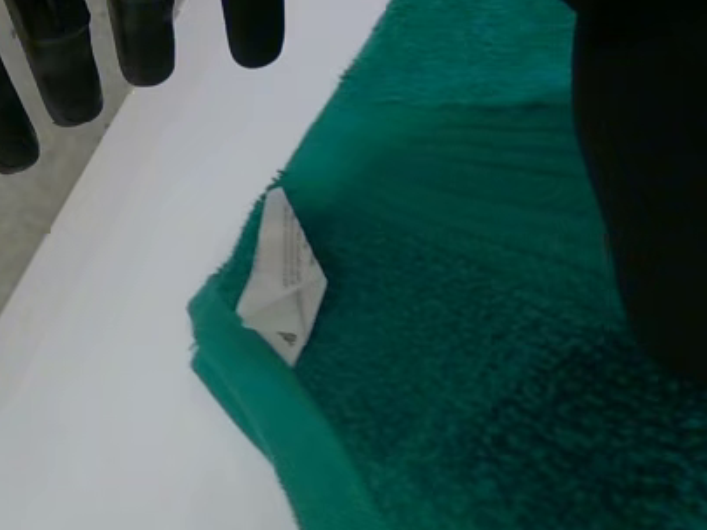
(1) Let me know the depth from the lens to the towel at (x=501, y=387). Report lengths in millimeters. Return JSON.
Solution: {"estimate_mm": 150}
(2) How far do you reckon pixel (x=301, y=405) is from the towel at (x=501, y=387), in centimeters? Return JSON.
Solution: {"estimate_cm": 6.8}
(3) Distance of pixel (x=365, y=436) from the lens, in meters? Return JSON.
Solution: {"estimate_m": 0.173}
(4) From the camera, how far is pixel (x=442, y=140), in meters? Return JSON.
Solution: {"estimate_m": 0.199}
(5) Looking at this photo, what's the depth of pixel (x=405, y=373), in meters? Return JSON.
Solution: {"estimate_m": 0.174}
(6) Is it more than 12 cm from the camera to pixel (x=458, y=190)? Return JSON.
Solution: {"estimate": true}
